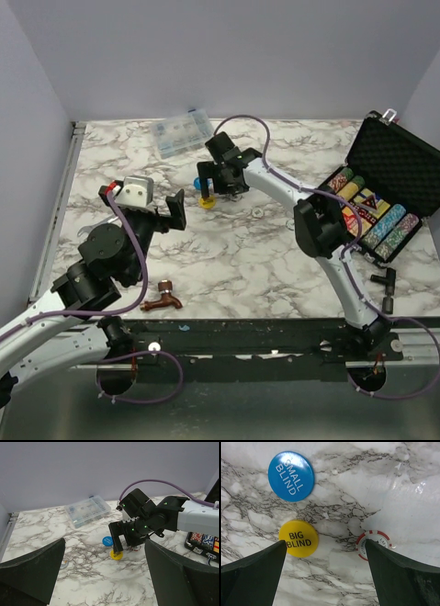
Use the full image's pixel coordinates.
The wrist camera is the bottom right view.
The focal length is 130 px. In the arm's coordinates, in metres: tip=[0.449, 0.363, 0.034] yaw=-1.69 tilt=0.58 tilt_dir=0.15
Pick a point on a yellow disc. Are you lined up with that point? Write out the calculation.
Yellow disc: pixel (298, 538)
Spot straight below the gripper: (328, 537)
Gap right in the picture ≈ -0.035 m
Gap up in the picture ≈ 0.000 m
Picture right, in the arm's axes = (cos(yaw), sin(yaw)) = (cos(-1.69), sin(-1.69)) = (-0.119, -0.993)
Picture up, in the arm's axes = (-sin(yaw), cos(yaw)) = (0.993, -0.119)
Move = gap right × picture right + gap up × picture up = -0.035 × (-0.119, -0.993) + 0.000 × (0.993, -0.119) = (0.004, 0.035) m
Goal = tip + move = (0.449, 0.363) + (0.004, 0.035) = (0.453, 0.398) m
Length of the move = √(0.004² + 0.035²) = 0.035 m
Lined up (within 0.02 m)? 0.035 ≥ 0.02, so no
